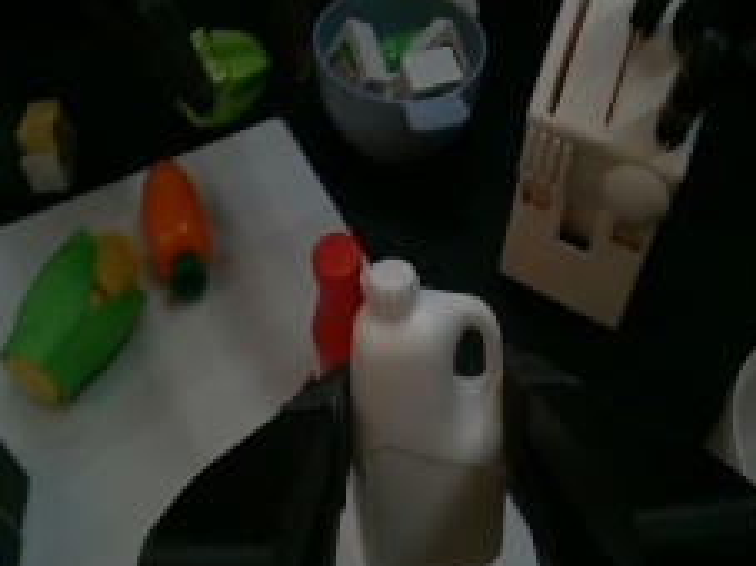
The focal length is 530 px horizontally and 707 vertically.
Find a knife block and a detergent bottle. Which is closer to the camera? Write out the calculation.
Knife block: pixel (607, 98), depth ≈ 23.1 cm
Detergent bottle: pixel (424, 424), depth ≈ 12.2 cm
Comparison: 12.2 < 23.1
Closer: detergent bottle
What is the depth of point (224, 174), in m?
0.360
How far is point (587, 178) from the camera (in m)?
0.248
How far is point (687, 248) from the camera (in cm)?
34.4
